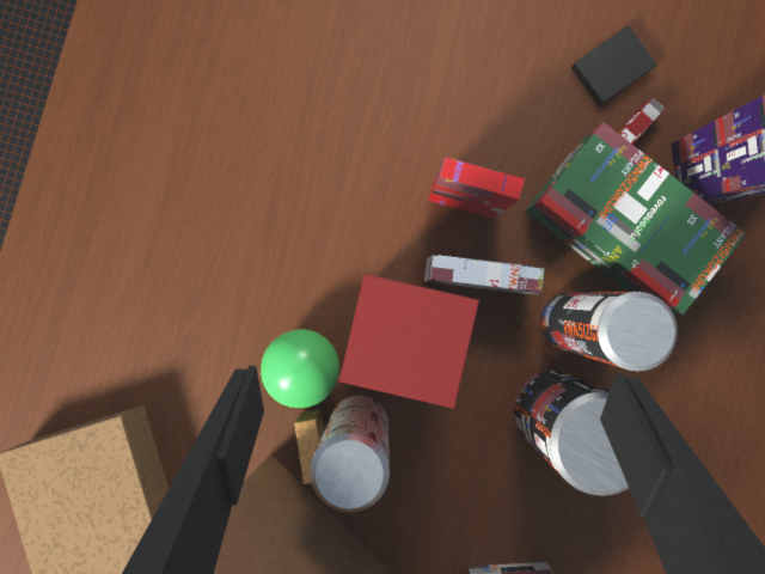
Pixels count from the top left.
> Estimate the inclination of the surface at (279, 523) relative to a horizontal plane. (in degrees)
90 deg
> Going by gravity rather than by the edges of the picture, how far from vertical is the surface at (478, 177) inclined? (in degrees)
90 deg
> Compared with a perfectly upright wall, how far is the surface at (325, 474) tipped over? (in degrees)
90 deg
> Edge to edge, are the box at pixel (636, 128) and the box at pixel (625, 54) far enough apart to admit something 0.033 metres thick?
No
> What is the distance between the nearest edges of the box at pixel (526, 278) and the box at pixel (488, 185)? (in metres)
0.045 metres
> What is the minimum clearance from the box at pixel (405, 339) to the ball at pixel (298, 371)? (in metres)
0.013 metres
